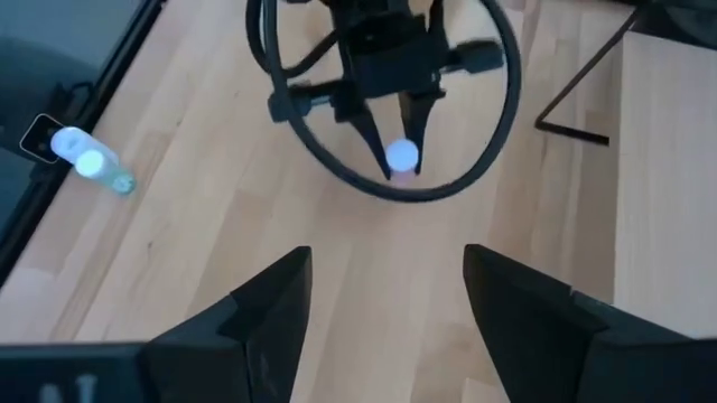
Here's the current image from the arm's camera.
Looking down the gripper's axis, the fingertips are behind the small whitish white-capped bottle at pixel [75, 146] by 9.8 inches.
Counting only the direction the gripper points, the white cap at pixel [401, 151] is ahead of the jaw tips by 7.9 inches.
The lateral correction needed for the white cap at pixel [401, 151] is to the right.
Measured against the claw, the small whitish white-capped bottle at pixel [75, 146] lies left.
